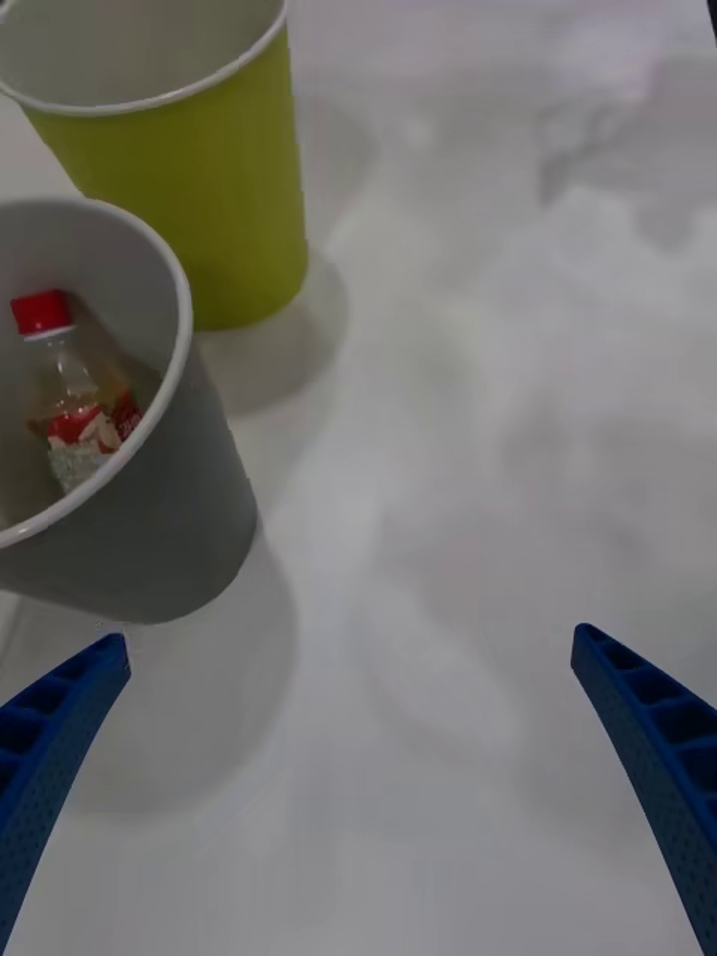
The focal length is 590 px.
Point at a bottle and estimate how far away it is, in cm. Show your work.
Position in the image: (81, 407)
Endpoints: (29, 401), (117, 357)
Span in pixels = sqrt((117 - 29)^2 + (401 - 357)^2) = 98 px
True span: about 5.8 cm
Depth = focal length * true span / span in pixels = 590 * 5.8 / 98 = 34.9 cm
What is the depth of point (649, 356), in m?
0.500
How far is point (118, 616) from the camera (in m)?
0.395
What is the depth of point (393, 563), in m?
0.443
